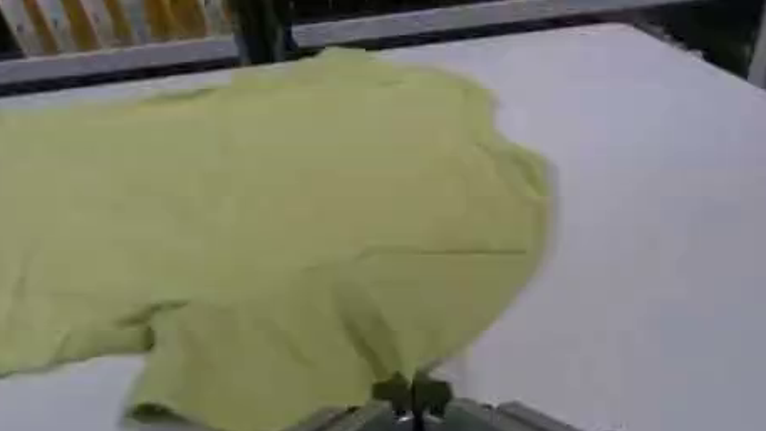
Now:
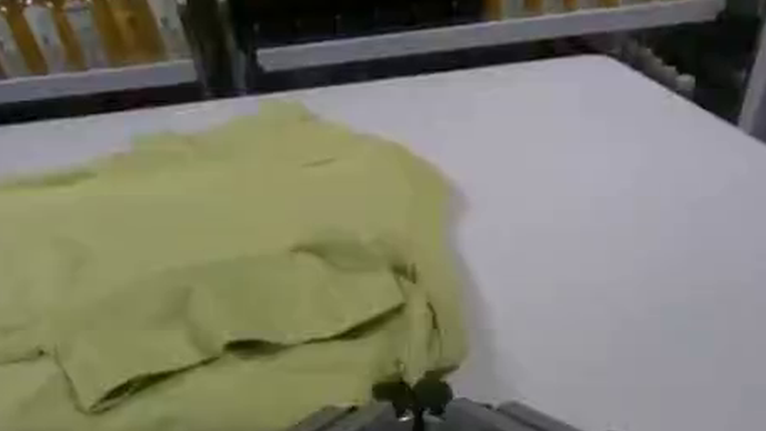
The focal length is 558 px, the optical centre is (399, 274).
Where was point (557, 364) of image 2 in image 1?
[599, 240]
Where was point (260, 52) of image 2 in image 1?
[294, 29]
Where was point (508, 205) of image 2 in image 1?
[549, 139]
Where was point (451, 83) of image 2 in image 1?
[487, 48]
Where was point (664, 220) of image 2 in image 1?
[678, 147]
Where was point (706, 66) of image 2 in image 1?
[712, 42]
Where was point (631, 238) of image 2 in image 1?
[651, 160]
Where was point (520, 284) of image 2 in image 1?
[565, 191]
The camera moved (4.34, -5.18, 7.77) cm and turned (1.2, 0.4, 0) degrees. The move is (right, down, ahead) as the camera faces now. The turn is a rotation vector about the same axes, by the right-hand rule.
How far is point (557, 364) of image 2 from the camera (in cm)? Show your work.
Same point in image 1: (599, 240)
Lens distortion: small
Corrected for the turn = (599, 240) rotated by (-1.2, -0.4, 0) degrees = (594, 252)
Parallax in y = 252 − 364 = -112 px
Pixels from centre = 252 − 274 = -22 px
Depth = (focal length × move down − pixels from centre × move ahead) ÷ parallax = (558 × (-5.18) − (-22) × 7.77) ÷ (-112) = (-2890.44 − (-170.94)) ÷ (-112) = -2719.5 ÷ (-112) = 24.3 cm
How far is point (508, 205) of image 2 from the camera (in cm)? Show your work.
Same point in image 1: (549, 139)
Lens distortion: small
Corrected for the turn = (549, 139) rotated by (-1.2, -0.4, 0) degrees = (544, 152)
Parallax in y = 152 − 205 = -53 px
Pixels from centre = 152 − 274 = -122 px
Depth = (focal length × move down − pixels from centre × move ahead) ÷ parallax = (558 × (-5.18) − (-122) × 7.77) ÷ (-53) = (-2890.44 − (-947.94)) ÷ (-53) = -1942.5 ÷ (-53) = 36.7 cm
